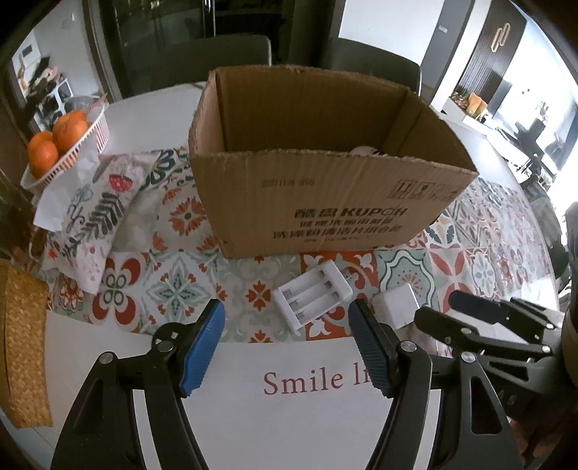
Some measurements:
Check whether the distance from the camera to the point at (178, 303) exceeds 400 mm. No
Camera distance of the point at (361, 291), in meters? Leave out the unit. 0.239
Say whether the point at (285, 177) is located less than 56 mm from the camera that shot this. No
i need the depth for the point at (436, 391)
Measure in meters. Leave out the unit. 0.187
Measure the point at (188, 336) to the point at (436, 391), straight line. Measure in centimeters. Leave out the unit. 29.3
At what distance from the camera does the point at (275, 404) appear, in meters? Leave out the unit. 0.181
